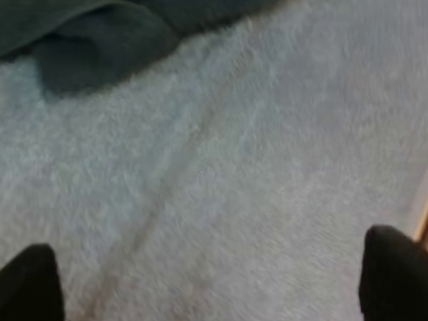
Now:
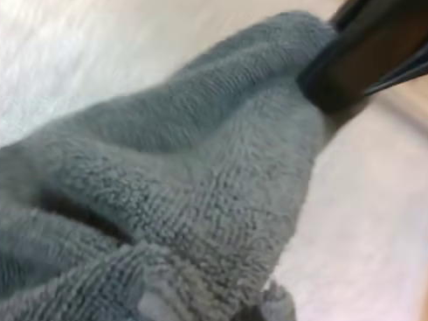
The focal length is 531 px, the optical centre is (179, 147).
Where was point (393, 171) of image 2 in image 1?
out of view
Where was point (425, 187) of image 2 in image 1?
out of view
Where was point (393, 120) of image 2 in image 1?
out of view
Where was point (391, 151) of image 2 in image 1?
out of view
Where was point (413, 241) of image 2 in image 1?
out of view
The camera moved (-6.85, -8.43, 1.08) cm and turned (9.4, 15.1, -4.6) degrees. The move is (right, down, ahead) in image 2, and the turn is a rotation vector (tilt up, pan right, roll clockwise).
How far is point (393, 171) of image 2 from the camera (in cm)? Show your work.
Match in image 1: out of view, so can't triangulate
Depth: about 40.4 cm
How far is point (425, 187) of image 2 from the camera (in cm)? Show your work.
Match in image 1: out of view, so can't triangulate
Depth: about 41.2 cm
